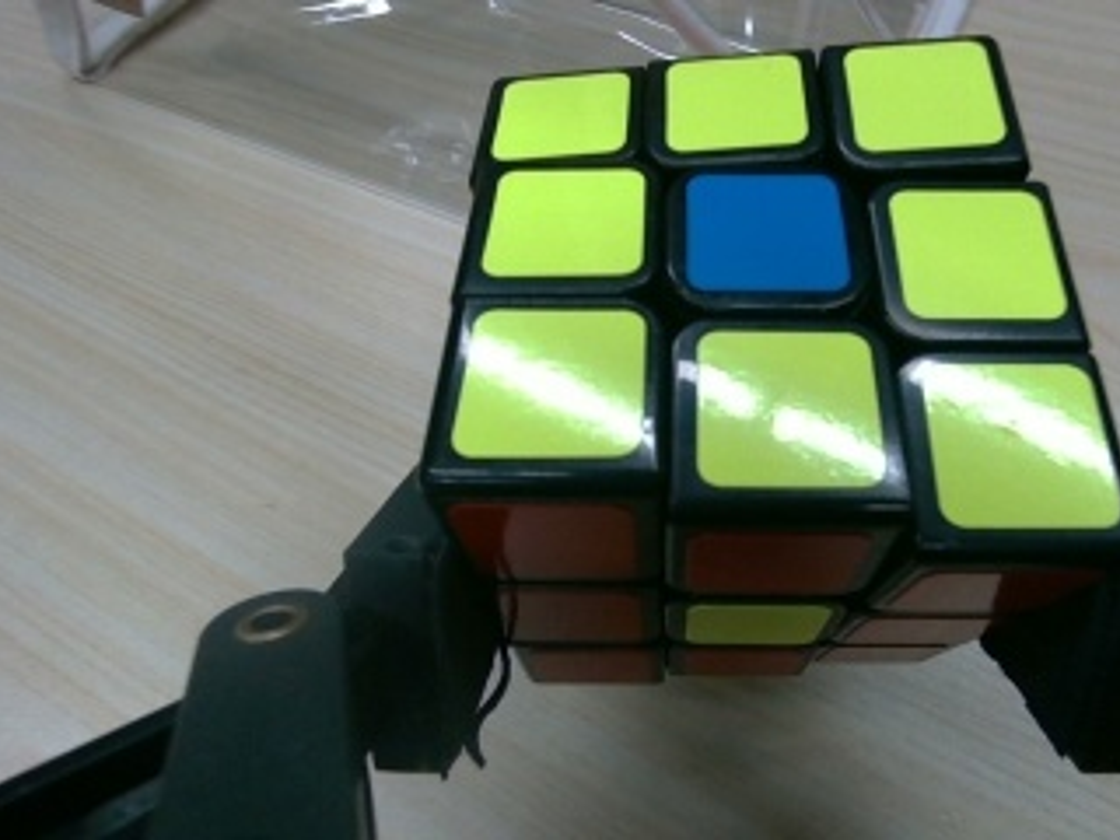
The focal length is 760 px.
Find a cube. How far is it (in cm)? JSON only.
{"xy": [922, 113], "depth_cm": 7.7}
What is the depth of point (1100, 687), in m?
0.07
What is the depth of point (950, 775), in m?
0.12
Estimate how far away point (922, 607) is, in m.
0.07
